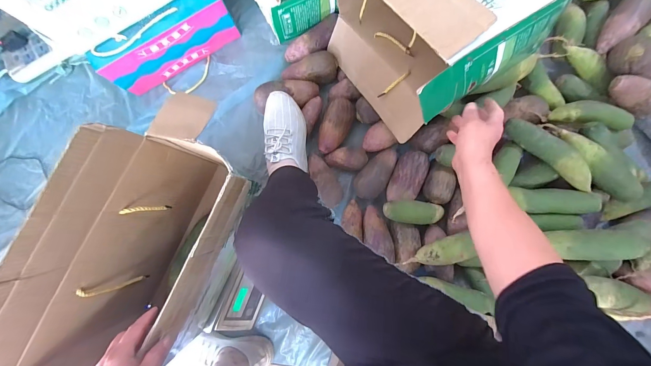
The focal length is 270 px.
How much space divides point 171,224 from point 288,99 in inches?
14.06

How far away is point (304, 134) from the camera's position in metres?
0.663

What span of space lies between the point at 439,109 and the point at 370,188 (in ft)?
0.844

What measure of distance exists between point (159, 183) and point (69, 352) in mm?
283

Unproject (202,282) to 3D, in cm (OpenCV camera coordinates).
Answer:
(-19.2, 15.4, 42.6)

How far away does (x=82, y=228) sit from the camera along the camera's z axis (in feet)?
1.107

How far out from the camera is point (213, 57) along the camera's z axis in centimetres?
76.7

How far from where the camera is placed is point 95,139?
0.286m

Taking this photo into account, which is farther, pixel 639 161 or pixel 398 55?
pixel 639 161

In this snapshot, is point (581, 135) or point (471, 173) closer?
point (471, 173)

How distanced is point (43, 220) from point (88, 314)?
0.236 metres

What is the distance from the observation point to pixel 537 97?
0.673m

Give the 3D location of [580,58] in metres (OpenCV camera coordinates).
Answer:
(0.605, -0.296, 0.649)

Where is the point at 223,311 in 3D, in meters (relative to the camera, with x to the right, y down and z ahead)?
(-0.233, 0.295, 0.627)

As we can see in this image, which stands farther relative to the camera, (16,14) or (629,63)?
(629,63)

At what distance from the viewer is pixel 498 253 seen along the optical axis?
32.6cm

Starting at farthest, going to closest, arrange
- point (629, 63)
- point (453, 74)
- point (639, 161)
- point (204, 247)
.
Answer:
point (639, 161)
point (629, 63)
point (453, 74)
point (204, 247)

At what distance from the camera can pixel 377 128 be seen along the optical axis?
0.670m

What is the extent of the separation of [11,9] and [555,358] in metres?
0.914

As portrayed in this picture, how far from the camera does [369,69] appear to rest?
25.10 inches

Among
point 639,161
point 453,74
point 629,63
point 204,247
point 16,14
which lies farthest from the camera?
point 639,161

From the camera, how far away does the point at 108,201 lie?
0.357 meters

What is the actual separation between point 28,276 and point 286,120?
0.473 m
